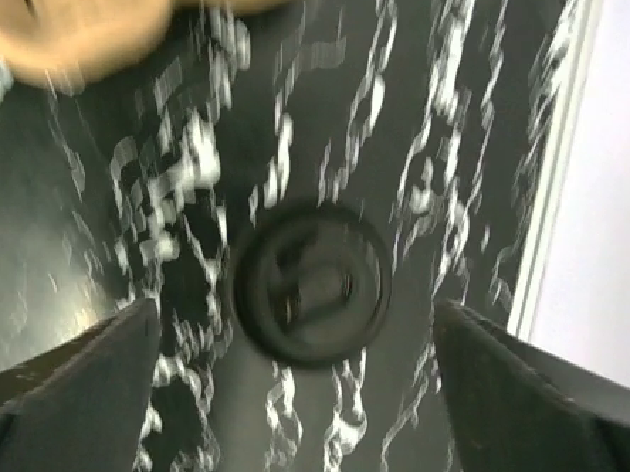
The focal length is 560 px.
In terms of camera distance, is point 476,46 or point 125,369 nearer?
point 125,369

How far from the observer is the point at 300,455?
1.242 feet

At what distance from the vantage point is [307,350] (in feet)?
0.881

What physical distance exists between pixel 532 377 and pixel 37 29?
0.286 m

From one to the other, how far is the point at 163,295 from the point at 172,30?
16.6cm

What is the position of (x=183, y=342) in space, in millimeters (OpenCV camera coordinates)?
(-84, 68, 351)

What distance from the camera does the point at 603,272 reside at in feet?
1.367

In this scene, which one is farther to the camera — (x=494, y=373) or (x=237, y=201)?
(x=237, y=201)

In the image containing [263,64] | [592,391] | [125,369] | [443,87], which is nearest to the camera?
[592,391]

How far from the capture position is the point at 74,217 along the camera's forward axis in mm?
328

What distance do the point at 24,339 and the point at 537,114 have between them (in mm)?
395

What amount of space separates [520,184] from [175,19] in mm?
278

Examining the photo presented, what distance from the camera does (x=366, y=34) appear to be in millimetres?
387

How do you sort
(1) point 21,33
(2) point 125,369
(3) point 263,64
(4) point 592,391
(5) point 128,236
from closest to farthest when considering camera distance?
(4) point 592,391 → (2) point 125,369 → (1) point 21,33 → (5) point 128,236 → (3) point 263,64

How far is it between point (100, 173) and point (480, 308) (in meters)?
0.286

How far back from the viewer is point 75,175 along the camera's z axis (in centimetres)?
32.8

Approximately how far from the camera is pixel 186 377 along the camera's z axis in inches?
13.86

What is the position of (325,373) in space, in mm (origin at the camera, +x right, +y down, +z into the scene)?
(7, 95, 383)

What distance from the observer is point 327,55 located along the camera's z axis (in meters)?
0.378

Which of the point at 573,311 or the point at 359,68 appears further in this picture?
the point at 573,311

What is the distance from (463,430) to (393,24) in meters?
0.334

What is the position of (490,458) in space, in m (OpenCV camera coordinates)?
(0.033, 0.042, 0.105)

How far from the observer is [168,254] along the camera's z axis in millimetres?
346
